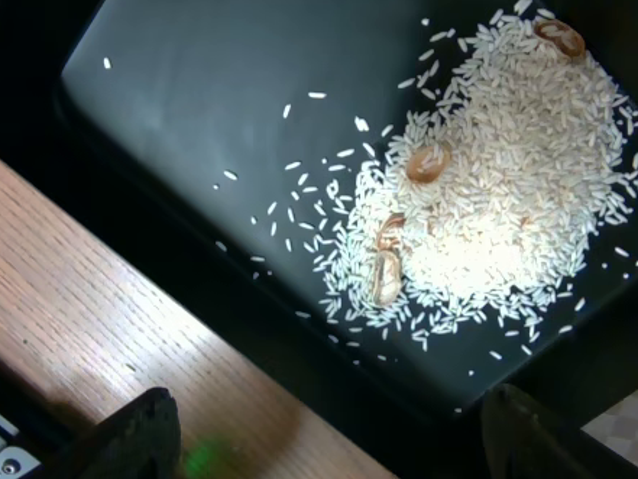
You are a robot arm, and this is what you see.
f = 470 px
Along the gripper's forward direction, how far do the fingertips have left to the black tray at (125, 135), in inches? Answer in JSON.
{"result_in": 5.4}
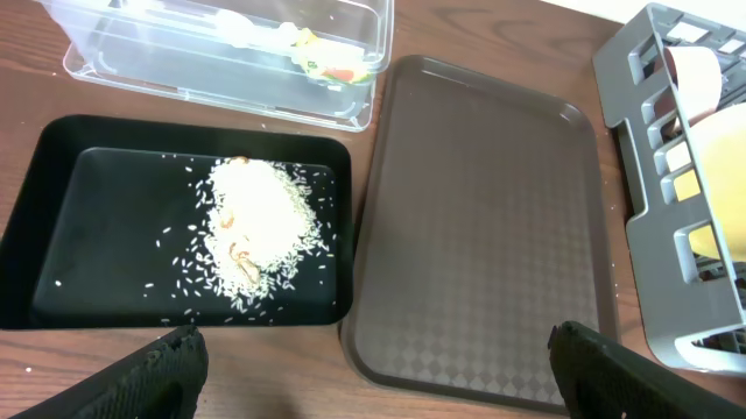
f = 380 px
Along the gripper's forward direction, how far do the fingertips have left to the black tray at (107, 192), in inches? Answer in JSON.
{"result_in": 9.8}
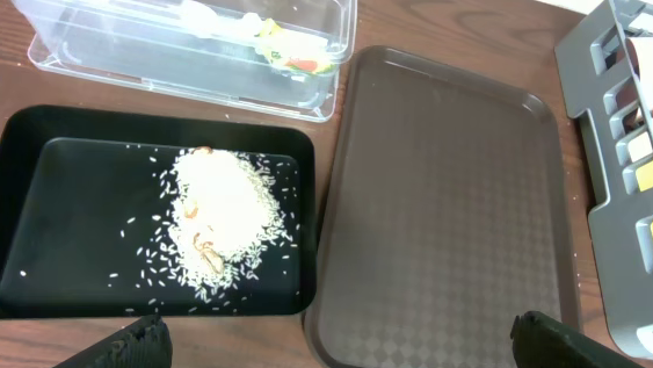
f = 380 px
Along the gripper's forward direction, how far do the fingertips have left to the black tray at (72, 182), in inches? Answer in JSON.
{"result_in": 9.8}
